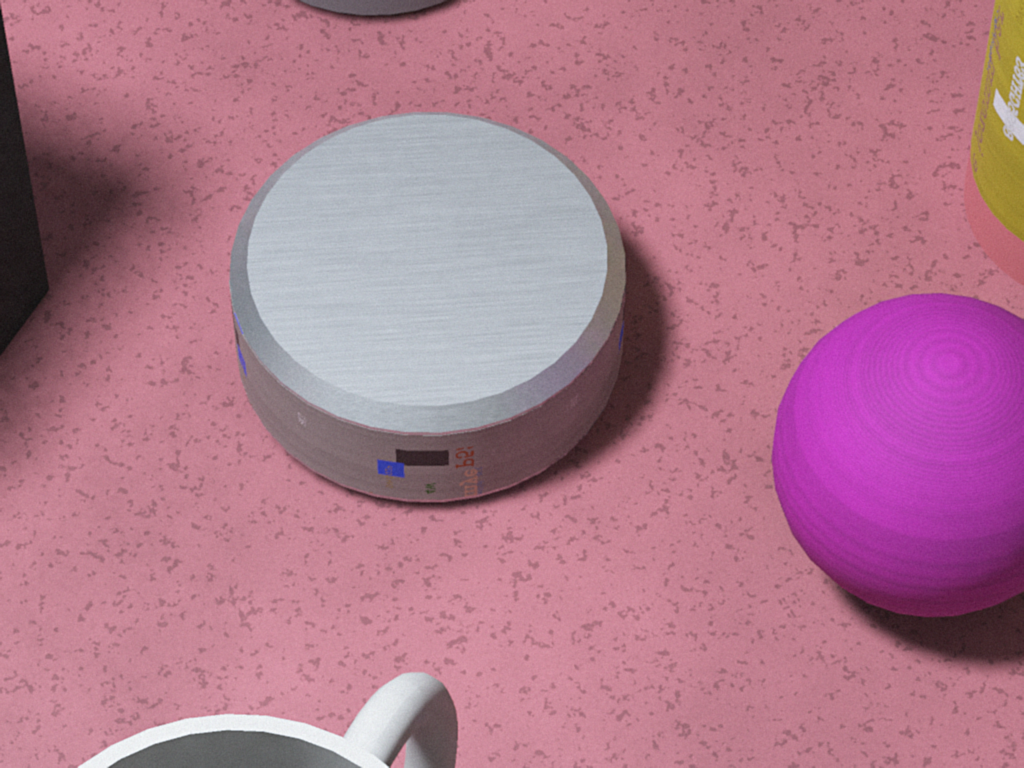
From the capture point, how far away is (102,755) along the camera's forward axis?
0.643 m

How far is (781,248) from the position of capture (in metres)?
0.838

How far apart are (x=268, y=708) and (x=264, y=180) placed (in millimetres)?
138

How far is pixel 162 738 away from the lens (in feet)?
2.116

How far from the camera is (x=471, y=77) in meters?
0.866

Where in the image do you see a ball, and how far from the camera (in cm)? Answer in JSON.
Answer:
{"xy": [910, 454], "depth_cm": 73.5}

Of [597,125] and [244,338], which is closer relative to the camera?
[244,338]

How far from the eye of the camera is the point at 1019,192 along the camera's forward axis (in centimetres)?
81.0

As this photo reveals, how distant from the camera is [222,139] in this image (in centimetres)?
85.5

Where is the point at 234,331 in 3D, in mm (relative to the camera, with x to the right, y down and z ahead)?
(-60, -11, 807)

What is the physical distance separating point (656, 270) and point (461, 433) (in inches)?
3.24

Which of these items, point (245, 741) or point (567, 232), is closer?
point (245, 741)

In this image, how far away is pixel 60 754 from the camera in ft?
2.510

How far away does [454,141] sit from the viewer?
31.92 inches

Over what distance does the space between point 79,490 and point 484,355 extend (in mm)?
95

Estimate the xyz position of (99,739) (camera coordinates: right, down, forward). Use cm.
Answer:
(-8.5, 7.3, 76.7)

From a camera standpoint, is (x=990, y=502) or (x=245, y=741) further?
(x=990, y=502)

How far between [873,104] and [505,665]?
0.172 meters
